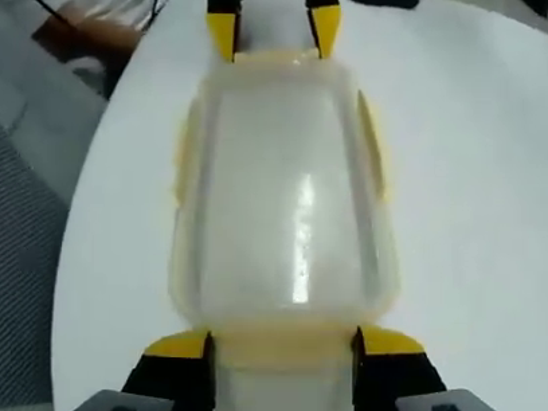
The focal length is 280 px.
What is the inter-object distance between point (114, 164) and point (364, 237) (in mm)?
187

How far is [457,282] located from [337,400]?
9.9 centimetres

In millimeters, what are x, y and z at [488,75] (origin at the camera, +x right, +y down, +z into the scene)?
(231, -138, 219)

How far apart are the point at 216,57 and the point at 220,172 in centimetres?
15.2

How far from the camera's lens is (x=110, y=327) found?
14.8cm

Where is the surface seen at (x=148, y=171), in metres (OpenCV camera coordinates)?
(-0.091, -0.024, 0.191)

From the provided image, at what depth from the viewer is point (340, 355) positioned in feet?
0.372

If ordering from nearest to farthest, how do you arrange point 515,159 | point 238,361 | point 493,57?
point 238,361, point 515,159, point 493,57

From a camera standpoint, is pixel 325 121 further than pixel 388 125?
No

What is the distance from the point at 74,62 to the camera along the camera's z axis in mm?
402

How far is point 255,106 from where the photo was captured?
0.167 m

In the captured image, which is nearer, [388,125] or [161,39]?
[388,125]

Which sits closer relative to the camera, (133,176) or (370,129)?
(370,129)

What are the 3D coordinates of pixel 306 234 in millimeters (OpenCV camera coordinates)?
(16, 14, 137)

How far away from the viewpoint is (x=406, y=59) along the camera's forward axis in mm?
226

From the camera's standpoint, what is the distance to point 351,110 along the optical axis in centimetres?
16.5

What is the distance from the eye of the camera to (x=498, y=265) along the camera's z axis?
145 mm

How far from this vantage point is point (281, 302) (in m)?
0.125

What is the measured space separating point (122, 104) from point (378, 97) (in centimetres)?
22.5

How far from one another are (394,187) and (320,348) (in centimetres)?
11.2

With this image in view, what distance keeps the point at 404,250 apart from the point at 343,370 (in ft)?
0.258

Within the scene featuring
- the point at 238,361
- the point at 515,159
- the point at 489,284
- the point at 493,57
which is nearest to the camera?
the point at 238,361

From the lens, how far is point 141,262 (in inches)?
6.47
